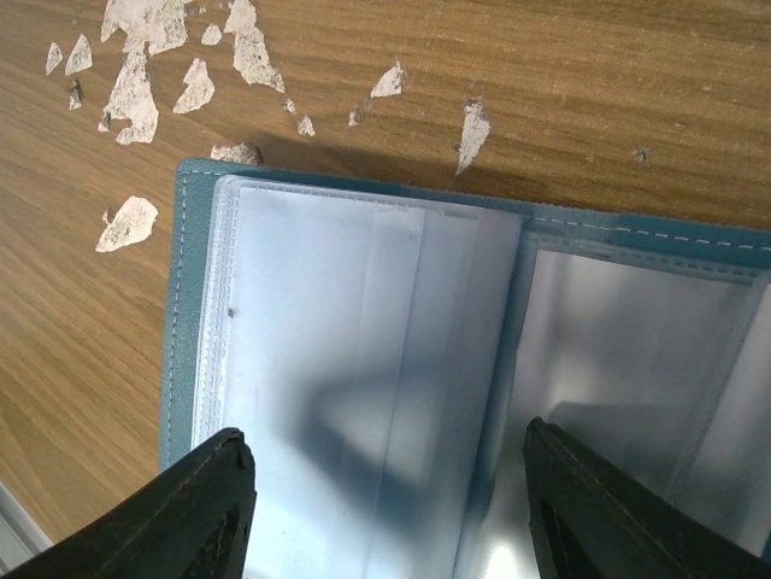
In the wrist view, how should the gripper be shifted to sit in line with the card holder at (362, 363) (cm)? Format: JSON Positive means right and up.
Answer: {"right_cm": -0.6, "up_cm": 1.8}
How much approach distance remains between the fingertips and the card holder at (362, 363) (cm)? Format: JSON
Answer: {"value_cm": 0.6}
